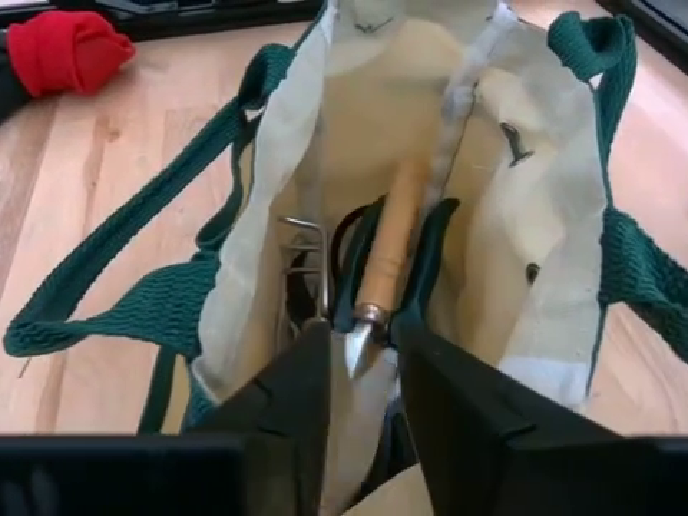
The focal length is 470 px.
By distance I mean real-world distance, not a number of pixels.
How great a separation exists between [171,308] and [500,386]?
74 millimetres

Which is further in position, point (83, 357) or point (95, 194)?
point (95, 194)

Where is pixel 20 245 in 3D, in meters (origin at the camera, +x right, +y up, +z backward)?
(-0.213, 0.008, -0.292)

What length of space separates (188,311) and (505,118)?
14.0 cm

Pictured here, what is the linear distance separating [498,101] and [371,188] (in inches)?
2.83

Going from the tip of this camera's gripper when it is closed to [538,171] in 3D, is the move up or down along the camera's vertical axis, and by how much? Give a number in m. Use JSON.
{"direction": "up", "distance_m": 0.048}

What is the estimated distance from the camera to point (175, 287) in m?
0.110

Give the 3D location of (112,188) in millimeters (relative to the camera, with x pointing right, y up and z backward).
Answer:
(-167, 50, -324)

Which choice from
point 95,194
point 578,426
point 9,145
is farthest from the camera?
point 9,145

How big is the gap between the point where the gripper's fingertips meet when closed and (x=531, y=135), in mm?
105

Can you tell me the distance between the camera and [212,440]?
0.034 metres

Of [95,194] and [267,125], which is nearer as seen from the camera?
[267,125]

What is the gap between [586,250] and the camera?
0.124 m

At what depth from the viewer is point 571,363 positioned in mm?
108

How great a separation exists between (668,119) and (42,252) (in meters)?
0.465

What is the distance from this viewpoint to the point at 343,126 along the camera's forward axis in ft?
0.693

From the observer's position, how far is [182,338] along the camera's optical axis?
0.105 metres

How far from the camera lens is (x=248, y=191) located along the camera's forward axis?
5.36 inches

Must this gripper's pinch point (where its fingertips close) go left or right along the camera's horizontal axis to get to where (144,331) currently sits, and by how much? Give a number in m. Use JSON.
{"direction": "left", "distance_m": 0.050}

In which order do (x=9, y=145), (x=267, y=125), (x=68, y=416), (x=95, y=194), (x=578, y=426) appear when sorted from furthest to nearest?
(x=9, y=145)
(x=95, y=194)
(x=68, y=416)
(x=267, y=125)
(x=578, y=426)

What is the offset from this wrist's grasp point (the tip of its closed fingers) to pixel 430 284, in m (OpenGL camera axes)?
(0.037, 0.006, -0.116)

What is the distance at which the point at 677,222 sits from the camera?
30.4 centimetres

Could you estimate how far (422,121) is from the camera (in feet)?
0.706

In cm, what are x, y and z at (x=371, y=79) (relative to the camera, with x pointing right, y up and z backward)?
(1.2, 7.7, -20.1)

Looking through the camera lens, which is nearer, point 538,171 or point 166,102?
point 538,171

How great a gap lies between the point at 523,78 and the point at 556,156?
0.041m

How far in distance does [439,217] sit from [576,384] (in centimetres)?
14.1
